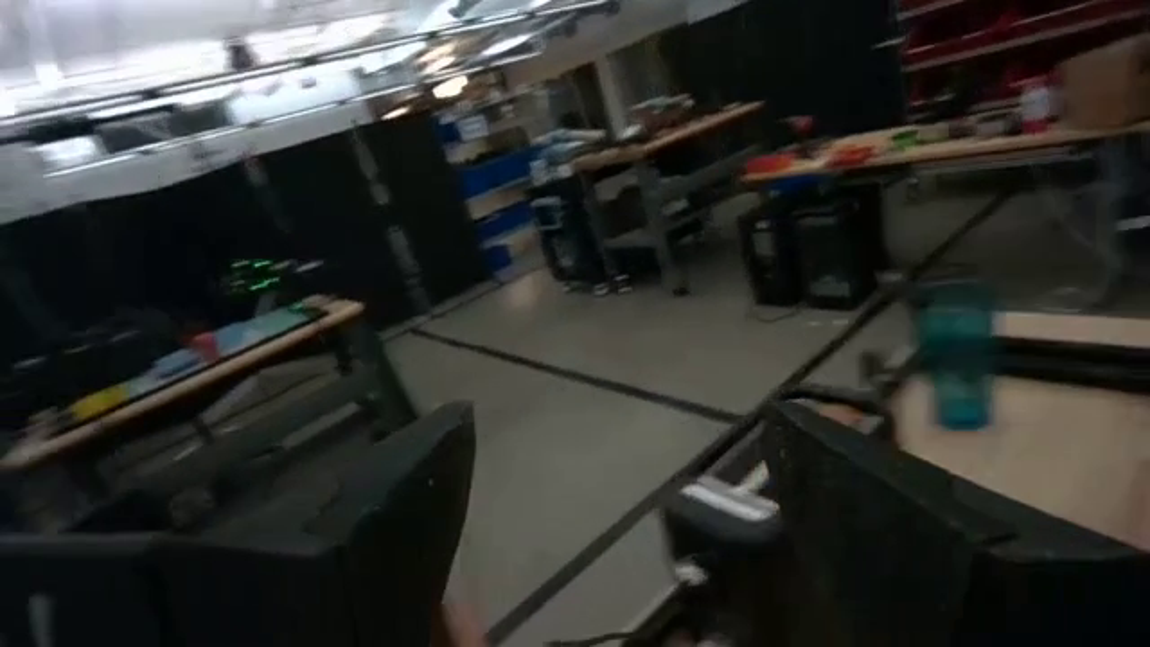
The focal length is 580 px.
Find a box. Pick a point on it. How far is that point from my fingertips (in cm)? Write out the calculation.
Where the fingertips would meet: at (632, 431), depth ≈ 11.0 cm
Box: at (1104, 72), depth ≈ 204.2 cm
Forward = object depth - fingertip depth = 204.2 - 11.0 = 193.2 cm
Right of the fingertips ≈ 184.9 cm
Down from the fingertips ≈ -92.6 cm
Total distance = √(forward² + right² + down²) = √(193.2² + 184.9² + (-92.6)²) = 283.0 cm
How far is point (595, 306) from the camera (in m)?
4.180
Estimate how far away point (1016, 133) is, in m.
2.350
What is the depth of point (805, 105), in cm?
415.1
